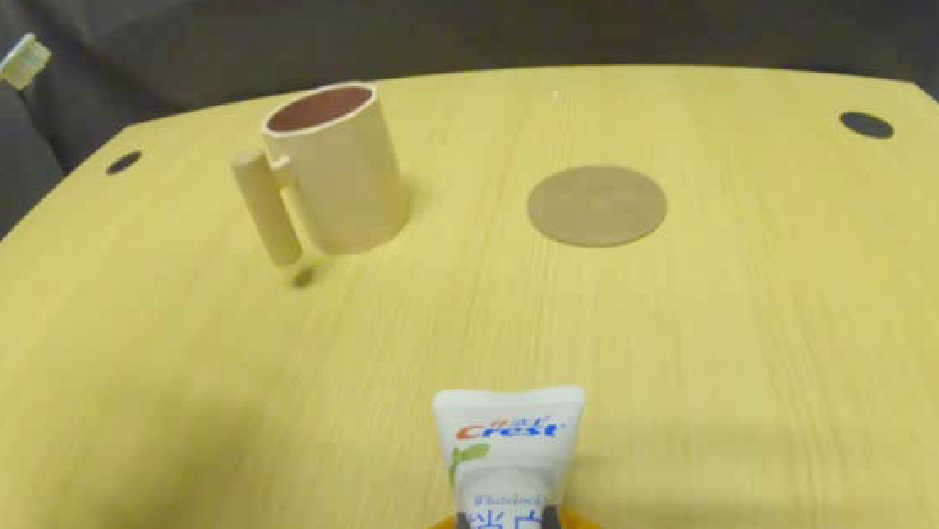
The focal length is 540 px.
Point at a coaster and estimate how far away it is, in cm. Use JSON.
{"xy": [595, 207], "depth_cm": 35.5}
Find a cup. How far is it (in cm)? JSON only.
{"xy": [338, 168], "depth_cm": 30.1}
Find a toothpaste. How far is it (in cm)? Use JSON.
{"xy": [509, 469], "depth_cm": 14.6}
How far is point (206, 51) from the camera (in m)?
0.558
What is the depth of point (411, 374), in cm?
26.6
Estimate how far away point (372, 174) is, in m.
0.319
